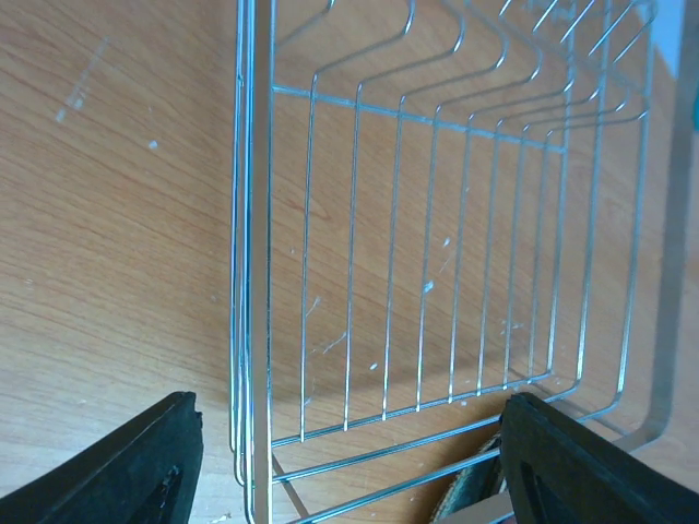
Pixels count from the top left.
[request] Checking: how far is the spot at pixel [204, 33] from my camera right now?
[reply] 22.5 centimetres.
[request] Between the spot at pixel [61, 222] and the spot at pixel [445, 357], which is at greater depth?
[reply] The spot at pixel [445, 357].
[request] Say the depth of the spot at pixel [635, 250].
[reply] 47.8 centimetres.
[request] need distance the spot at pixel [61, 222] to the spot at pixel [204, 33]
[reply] 12.1 centimetres.
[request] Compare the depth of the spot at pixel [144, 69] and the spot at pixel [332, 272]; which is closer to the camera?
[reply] The spot at pixel [144, 69].
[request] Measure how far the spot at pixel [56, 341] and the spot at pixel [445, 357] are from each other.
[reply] 25.8 centimetres.
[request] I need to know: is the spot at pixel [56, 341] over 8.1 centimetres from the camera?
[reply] Yes.
